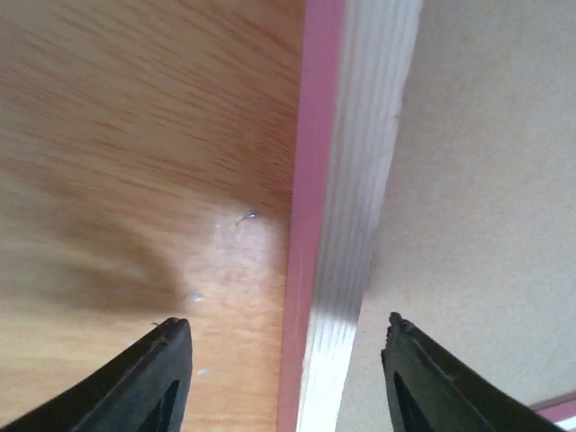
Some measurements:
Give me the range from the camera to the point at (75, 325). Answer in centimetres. Looks like 9.6 cm.
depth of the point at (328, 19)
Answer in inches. Close to 2.7 in.
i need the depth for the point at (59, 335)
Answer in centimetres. Roughly 9.6 cm.
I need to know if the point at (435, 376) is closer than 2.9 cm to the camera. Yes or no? no
